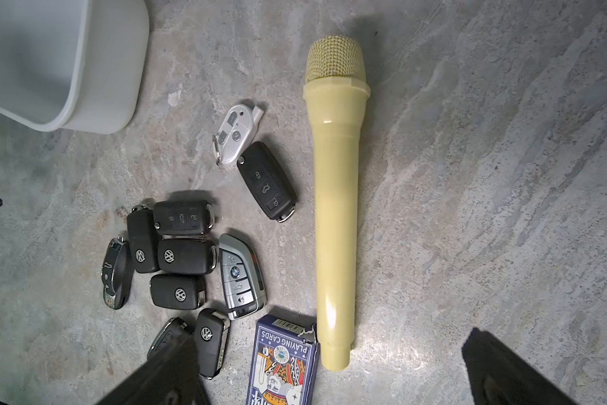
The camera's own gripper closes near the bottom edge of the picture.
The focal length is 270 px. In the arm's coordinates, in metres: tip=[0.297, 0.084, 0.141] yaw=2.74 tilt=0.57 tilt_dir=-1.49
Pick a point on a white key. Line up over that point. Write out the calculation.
White key: at (235, 130)
Where the gripper would land: (373, 304)
Offset right in the picture ≈ -0.128 m
Offset up in the picture ≈ 0.147 m
Picture right, in the arm's axes = (cos(yaw), sin(yaw)) = (cos(2.74), sin(2.74)) = (-0.920, 0.391)
Picture up, in the arm's axes = (-sin(yaw), cos(yaw)) = (-0.391, -0.920)
Move = offset right · picture right + offset up · picture up = -0.128 · (-0.920, 0.391) + 0.147 · (-0.391, -0.920) = (0.060, -0.185) m
Target = tip + move = (0.297, 0.084) + (0.060, -0.185) = (0.357, -0.101) m
Length of the move = √(0.060² + (-0.185)²) = 0.194 m
Already lined up (within 0.02 m)? 0.194 ≥ 0.02, so no
